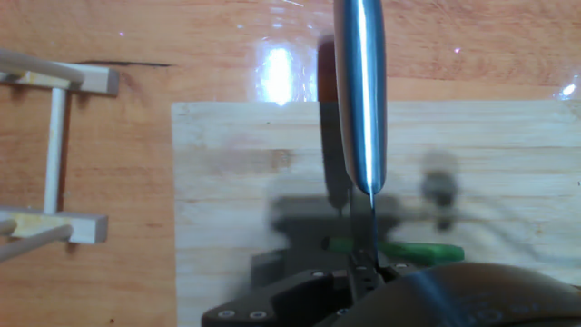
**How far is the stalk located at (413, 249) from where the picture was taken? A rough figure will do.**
0.31 m

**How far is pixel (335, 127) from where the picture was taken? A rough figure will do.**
0.31 m

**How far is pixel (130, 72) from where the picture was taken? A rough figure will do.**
0.32 m

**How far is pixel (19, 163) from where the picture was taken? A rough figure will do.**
0.33 m

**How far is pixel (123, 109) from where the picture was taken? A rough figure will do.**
0.32 m

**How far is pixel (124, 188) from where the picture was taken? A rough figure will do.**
0.33 m

